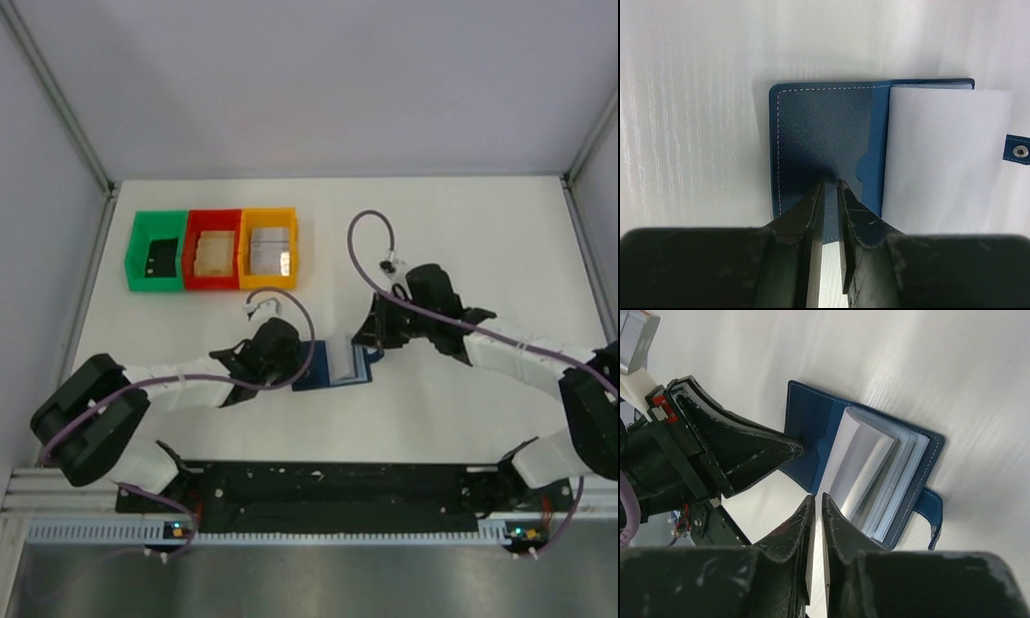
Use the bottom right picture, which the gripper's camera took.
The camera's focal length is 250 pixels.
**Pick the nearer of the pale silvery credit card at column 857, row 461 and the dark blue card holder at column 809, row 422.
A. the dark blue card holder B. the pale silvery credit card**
B

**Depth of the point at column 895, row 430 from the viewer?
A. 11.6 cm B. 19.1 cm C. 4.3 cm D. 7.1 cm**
B

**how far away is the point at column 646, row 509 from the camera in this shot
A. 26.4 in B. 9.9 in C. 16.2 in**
C

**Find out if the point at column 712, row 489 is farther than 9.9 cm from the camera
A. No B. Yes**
B

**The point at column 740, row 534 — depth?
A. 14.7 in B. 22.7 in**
A

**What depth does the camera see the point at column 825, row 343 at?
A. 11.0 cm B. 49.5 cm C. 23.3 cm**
C

